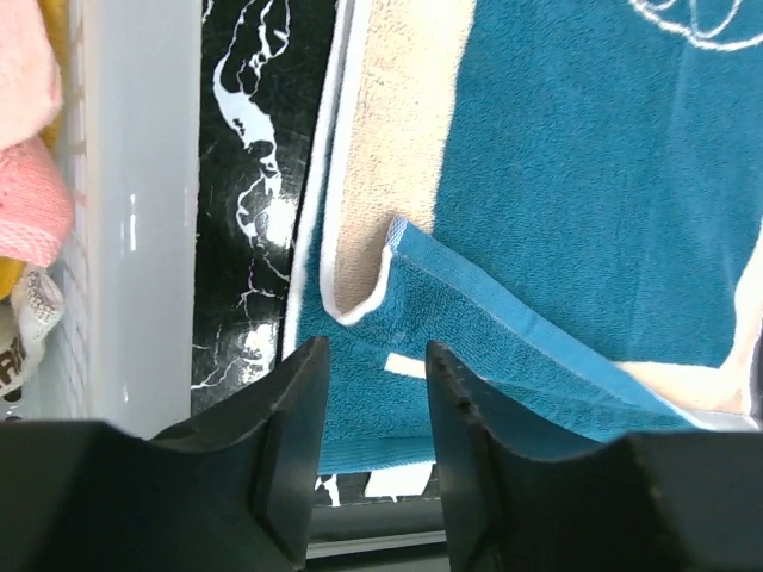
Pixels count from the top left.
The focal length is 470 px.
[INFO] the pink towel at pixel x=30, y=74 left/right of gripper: Left.
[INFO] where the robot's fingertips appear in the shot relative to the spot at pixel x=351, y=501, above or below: Above.
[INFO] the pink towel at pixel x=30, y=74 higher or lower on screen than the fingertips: Higher.
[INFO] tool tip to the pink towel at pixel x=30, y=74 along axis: 13 mm.
